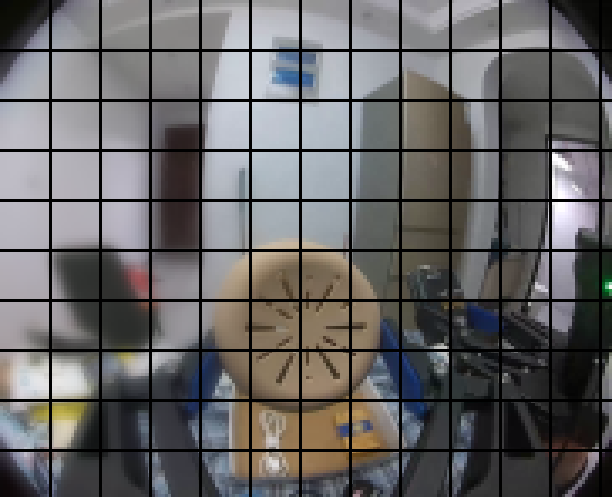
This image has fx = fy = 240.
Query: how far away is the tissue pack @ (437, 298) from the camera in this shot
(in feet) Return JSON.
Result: {"result_ft": 0.5}
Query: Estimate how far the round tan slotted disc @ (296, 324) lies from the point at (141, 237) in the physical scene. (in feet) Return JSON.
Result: {"result_ft": 11.5}
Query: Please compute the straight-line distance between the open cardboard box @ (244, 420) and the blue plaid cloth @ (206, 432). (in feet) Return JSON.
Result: {"result_ft": 0.2}
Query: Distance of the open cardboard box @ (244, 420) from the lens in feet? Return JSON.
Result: {"result_ft": 1.0}
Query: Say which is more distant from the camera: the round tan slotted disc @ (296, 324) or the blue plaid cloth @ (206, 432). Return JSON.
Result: {"result": "blue plaid cloth"}
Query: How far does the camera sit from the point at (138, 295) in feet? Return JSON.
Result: {"result_ft": 5.6}
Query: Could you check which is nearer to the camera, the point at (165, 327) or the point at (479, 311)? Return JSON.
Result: {"result": "point at (479, 311)"}
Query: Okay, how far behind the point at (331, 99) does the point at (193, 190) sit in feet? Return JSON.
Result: {"result_ft": 7.3}
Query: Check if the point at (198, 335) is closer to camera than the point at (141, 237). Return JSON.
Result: {"result": true}
